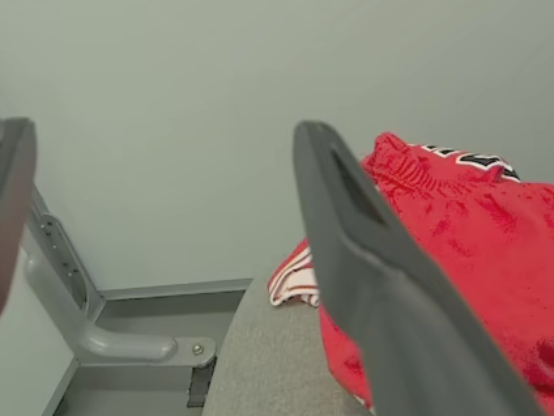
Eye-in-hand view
The distance of the surface at (457, 7) from the surface at (144, 289) is about 61cm.
The surface at (209, 145) is at a depth of 82cm.
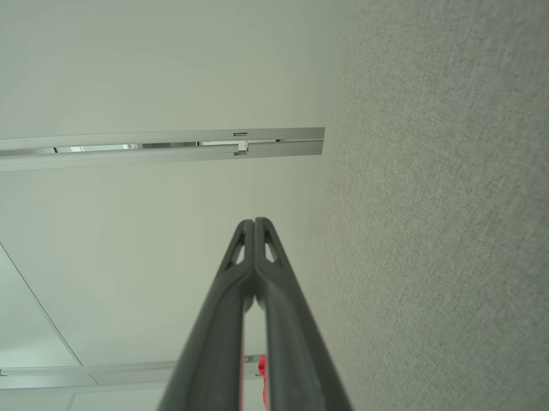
The distance of the surface at (364, 116) from the surface at (400, 248) is about 13cm.
The surface at (43, 121) is at a depth of 60cm.
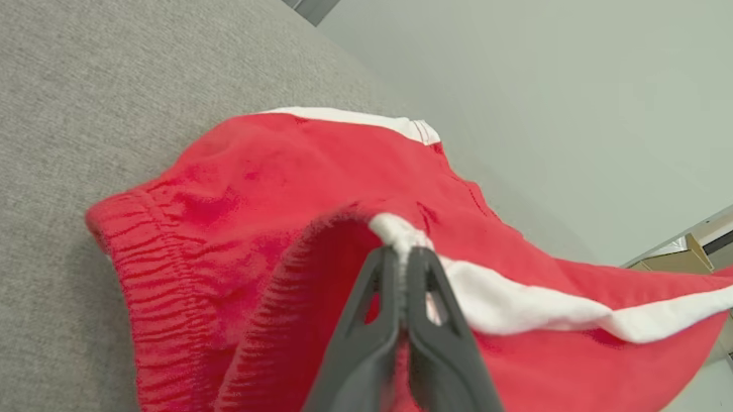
The distance of the surface at (136, 352) from the surface at (56, 382) is about 2cm.
The surface at (139, 219) is at a depth of 16cm.
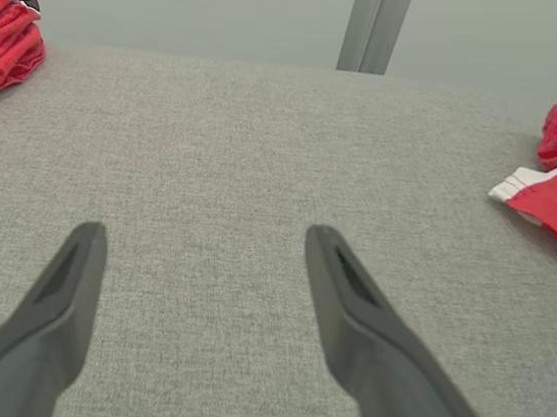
The distance of the surface at (73, 103) from the surface at (472, 167) is about 26cm.
The surface at (73, 103) is at a depth of 31cm.
